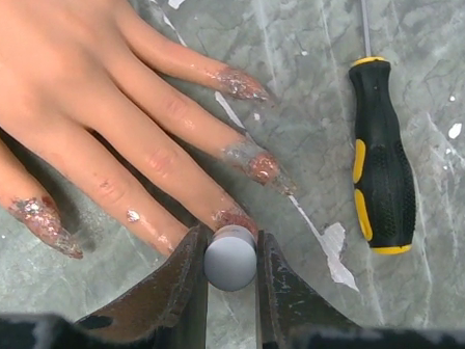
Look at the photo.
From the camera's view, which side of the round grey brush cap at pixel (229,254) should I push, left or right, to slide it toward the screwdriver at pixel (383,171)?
Left
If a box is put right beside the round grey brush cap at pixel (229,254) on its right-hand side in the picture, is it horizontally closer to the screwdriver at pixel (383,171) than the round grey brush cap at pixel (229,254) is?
Yes
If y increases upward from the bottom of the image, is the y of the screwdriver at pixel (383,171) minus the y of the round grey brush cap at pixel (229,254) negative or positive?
Positive
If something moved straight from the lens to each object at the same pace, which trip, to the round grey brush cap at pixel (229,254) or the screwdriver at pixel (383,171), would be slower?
The screwdriver
